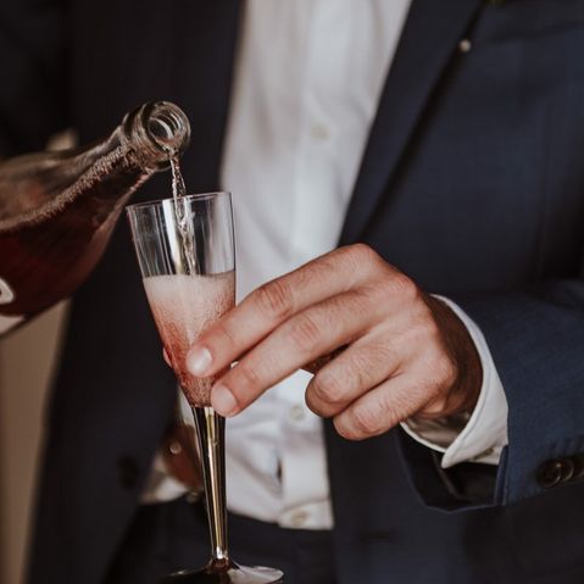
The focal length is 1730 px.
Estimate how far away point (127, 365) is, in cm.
105.1
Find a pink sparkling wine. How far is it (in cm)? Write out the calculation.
Position in the image: (188, 320)
Edge pixels: (188, 276), (192, 405)
Span in pixels = √((192 - 188)² + (405 - 276)²) = 129 px
Real span ≈ 5.4 cm
Depth = focal length · real span / span in pixels = 1730 · 5.4 / 129 = 72.4 cm
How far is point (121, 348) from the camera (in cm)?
105.7
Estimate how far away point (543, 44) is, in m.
0.94
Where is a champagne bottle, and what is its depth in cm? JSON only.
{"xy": [46, 223], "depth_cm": 83.4}
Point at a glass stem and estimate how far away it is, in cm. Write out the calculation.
Position in the image: (213, 480)
Edge pixels: (207, 407), (221, 567)
Span in pixels = √((221 - 207)² + (567 - 407)²) = 161 px
Real span ≈ 6.9 cm
Depth = focal length · real span / span in pixels = 1730 · 6.9 / 161 = 74.1 cm
